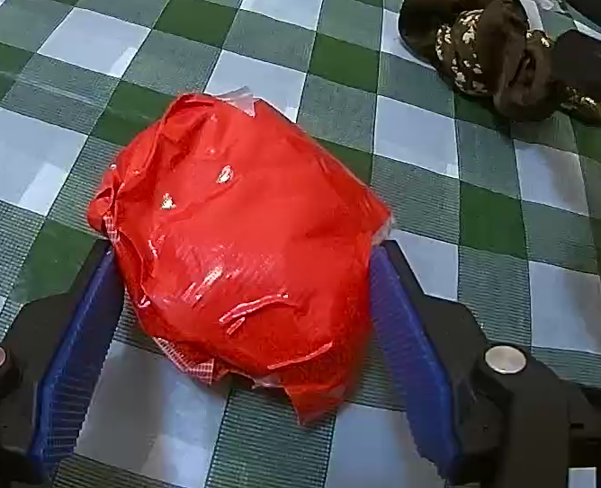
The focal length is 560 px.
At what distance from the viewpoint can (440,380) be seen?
8.2 cm

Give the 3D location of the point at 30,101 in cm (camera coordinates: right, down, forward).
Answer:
(-8.6, -4.2, 15.6)

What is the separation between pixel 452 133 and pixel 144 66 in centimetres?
11.4

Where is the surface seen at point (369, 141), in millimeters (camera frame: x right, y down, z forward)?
(24, -34, 185)

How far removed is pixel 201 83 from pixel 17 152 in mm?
66

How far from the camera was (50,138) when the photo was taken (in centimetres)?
15.2

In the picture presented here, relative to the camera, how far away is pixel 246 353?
0.111m

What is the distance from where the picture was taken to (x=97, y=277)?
10.4 cm

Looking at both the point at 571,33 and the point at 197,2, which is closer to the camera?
the point at 571,33

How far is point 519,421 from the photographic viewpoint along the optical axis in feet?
0.237

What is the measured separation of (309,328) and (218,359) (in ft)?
0.067

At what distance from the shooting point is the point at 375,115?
19.3cm

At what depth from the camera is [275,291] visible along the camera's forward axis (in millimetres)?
112

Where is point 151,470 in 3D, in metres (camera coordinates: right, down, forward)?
(-0.032, 0.054, 0.118)

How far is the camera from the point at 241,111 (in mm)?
134

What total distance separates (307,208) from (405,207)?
6.1 centimetres

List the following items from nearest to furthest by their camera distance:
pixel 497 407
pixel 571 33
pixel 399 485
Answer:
1. pixel 497 407
2. pixel 399 485
3. pixel 571 33

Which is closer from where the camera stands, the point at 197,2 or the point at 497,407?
the point at 497,407

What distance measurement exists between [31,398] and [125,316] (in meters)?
0.060

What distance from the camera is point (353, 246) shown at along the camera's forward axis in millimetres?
125

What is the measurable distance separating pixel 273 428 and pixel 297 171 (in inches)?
2.48

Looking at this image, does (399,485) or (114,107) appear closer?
(399,485)

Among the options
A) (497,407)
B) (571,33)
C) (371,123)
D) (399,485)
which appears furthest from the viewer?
(371,123)
